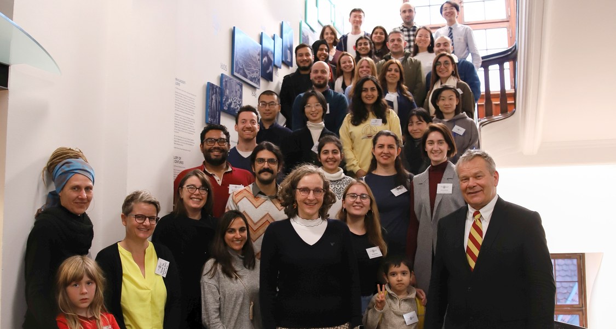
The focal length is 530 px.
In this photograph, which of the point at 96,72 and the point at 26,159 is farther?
the point at 96,72

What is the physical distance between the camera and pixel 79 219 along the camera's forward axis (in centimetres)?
264

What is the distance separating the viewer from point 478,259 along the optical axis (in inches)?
83.5

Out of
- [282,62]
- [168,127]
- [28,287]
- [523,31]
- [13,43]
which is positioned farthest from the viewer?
[282,62]

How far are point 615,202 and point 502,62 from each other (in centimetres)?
276

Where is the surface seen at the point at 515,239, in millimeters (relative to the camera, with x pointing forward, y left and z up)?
(2082, -810, -294)

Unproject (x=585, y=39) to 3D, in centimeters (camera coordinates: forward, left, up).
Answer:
(496, -258, 116)

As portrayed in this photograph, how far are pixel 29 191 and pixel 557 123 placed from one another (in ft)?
18.3

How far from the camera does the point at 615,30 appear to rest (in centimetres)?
477

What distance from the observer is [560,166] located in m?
7.36

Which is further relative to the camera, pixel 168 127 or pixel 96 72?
pixel 168 127

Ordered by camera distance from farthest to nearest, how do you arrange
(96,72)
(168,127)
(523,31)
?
1. (523,31)
2. (168,127)
3. (96,72)

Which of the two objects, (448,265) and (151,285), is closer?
(448,265)

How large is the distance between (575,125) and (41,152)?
5.69 m

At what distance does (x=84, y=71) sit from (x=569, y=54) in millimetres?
4385

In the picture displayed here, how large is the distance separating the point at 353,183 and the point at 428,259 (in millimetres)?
672

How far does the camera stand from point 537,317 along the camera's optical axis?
1.99 m

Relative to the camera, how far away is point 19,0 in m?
2.62

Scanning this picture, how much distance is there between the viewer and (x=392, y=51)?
597cm

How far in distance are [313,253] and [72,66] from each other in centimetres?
176

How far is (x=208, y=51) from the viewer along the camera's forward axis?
482 centimetres

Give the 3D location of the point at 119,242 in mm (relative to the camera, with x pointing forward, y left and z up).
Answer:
(2826, 998, -411)

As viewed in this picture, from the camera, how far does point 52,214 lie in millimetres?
2529
